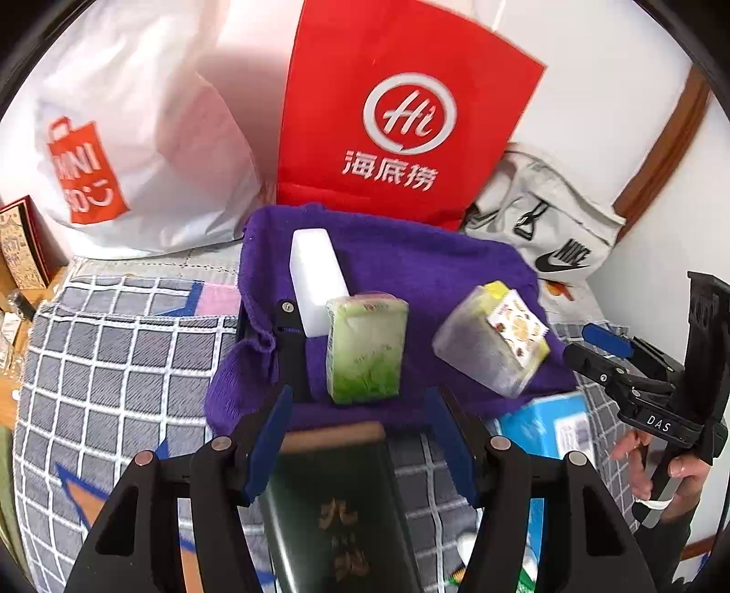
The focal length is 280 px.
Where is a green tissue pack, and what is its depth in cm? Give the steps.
Position in the image: (367, 351)
Edges: (365, 402), (368, 294)
Apparent size = √((368 − 365)² + (402 − 294)²) = 108 px
True size ≈ 7.8 cm
Depth = focal length × true size ÷ apparent size = 280 × 7.8 ÷ 108 = 20.2 cm
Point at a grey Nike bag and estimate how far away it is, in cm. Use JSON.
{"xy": [548, 224], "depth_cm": 30.8}
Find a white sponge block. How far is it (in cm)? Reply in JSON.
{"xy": [315, 274], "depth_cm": 20.4}
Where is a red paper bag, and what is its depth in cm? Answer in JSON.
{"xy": [402, 105], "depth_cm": 19.2}
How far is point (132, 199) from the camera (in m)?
0.14
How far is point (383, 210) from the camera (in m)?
0.30
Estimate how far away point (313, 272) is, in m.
0.20
